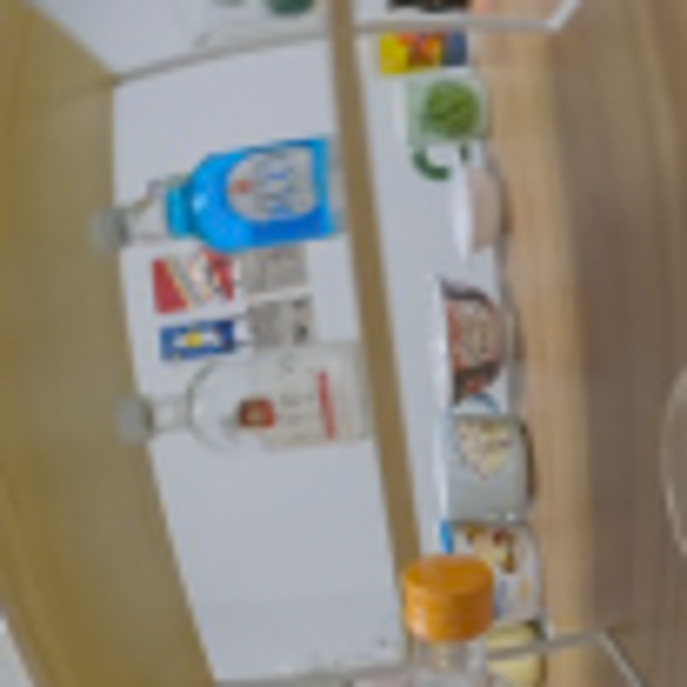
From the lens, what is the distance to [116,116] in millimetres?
2046

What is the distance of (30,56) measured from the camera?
0.819ft

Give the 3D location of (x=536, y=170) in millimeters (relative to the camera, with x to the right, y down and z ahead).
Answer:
(160, -156, 473)

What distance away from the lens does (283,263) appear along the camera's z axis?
6.701 feet

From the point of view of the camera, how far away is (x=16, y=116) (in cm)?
24.5

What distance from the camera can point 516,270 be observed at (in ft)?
1.914

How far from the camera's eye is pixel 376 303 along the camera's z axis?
18.2 cm

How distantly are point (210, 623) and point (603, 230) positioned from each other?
6.891ft

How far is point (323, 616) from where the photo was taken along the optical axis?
6.357 ft

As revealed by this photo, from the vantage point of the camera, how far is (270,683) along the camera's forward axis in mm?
399

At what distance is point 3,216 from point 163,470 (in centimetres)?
202.1

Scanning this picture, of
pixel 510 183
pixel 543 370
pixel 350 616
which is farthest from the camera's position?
pixel 350 616

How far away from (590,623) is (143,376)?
1.934 metres

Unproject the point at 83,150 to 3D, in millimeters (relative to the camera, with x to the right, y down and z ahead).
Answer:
(-166, -128, 327)

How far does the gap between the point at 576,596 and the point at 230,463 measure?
177.1 cm

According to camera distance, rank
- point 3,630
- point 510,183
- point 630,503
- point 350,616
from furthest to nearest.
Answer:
1. point 350,616
2. point 510,183
3. point 630,503
4. point 3,630

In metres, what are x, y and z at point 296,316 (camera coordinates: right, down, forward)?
(-0.166, -0.097, 2.050)

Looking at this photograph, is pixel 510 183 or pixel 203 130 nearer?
pixel 510 183

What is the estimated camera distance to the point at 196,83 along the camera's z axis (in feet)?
6.643

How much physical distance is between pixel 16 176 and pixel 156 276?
1.904 m

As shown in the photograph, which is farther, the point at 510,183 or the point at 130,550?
the point at 510,183

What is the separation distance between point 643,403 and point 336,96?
251mm

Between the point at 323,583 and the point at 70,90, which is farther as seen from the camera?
the point at 323,583
